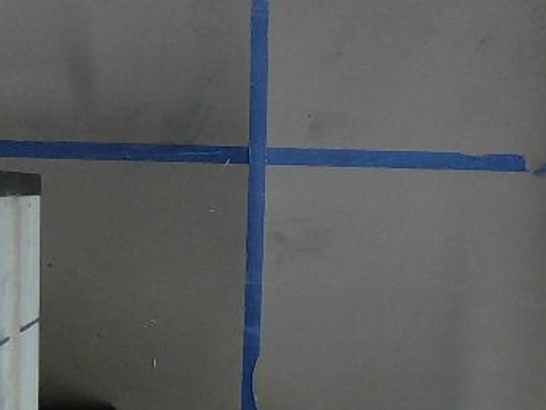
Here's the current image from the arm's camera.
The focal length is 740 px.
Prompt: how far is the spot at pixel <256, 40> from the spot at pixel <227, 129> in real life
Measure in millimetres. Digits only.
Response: 51

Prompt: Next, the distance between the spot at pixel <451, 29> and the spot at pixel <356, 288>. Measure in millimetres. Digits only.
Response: 154

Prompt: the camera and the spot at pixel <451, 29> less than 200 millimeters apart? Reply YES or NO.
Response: NO.

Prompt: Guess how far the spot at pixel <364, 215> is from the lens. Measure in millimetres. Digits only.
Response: 426

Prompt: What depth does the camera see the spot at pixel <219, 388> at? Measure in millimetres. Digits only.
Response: 437

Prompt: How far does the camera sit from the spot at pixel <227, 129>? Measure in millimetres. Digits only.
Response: 422

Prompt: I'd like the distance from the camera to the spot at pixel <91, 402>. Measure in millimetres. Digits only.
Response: 438

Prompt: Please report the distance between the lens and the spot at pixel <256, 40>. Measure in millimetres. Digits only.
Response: 417

